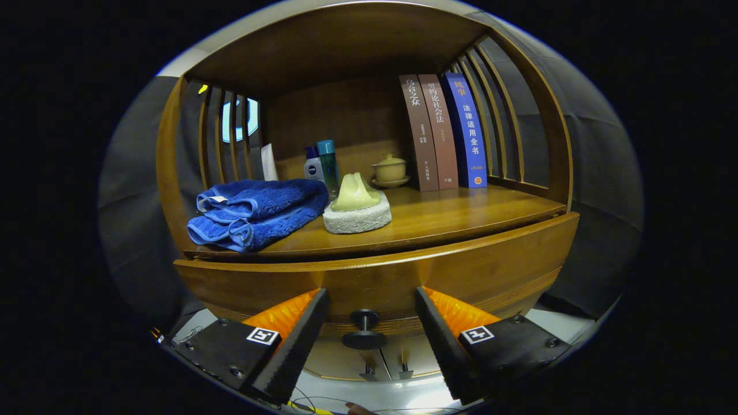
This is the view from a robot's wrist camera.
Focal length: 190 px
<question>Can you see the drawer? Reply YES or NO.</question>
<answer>YES</answer>
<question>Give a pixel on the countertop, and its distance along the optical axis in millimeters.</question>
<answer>478,213, 182 mm</answer>
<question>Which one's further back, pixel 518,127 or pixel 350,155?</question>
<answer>pixel 350,155</answer>
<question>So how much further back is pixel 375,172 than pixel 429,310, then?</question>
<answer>300 mm</answer>
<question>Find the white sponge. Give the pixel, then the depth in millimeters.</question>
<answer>357,218, 174 mm</answer>
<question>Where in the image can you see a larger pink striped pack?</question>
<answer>not found</answer>
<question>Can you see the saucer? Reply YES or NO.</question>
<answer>YES</answer>
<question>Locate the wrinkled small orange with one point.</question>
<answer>not in frame</answer>
